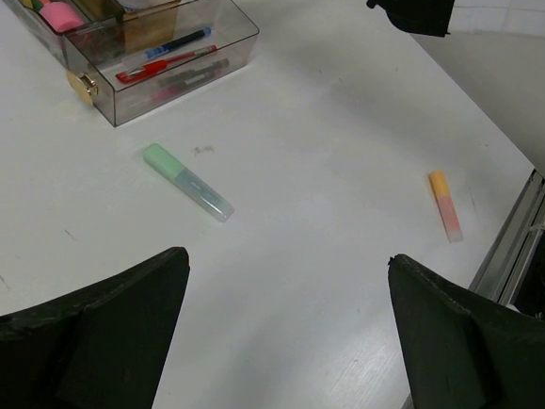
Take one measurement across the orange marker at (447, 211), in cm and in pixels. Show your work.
True size ≈ 11.5 cm
Edge pixels: (435, 172), (457, 241)
Size in pixels = √((457 − 435)² + (241 − 172)²) = 72 px
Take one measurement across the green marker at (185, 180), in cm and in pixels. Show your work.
True size ≈ 11.7 cm
Edge pixels: (147, 149), (229, 215)
Size in pixels = √((229 − 147)² + (215 − 149)²) = 105 px
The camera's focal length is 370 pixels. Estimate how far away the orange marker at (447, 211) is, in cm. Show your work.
Distance from the camera = focal length × true size / size in pixels = 370 × 11.5 / 72 = 59.1 cm
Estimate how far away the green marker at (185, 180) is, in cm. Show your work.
Distance from the camera = focal length × true size / size in pixels = 370 × 11.7 / 105 = 41.2 cm
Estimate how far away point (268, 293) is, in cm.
41.5
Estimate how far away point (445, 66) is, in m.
0.81
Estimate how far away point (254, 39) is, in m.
0.50
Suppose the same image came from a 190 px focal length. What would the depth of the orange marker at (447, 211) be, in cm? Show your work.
Distance from the camera = focal length × true size / size in pixels = 190 × 11.5 / 72 = 30.3 cm
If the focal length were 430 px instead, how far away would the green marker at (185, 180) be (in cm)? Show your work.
Distance from the camera = focal length × true size / size in pixels = 430 × 11.7 / 105 = 47.9 cm
